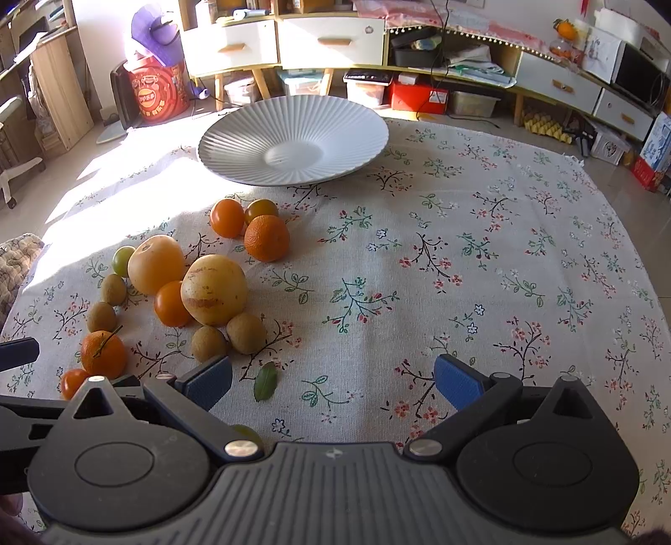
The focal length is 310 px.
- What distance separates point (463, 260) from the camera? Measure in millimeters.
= 247
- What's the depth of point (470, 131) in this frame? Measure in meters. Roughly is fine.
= 0.39
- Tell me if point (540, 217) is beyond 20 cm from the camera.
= yes
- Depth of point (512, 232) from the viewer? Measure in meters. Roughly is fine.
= 0.27
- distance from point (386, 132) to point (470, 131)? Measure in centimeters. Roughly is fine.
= 19
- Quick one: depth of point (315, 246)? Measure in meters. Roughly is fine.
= 0.26
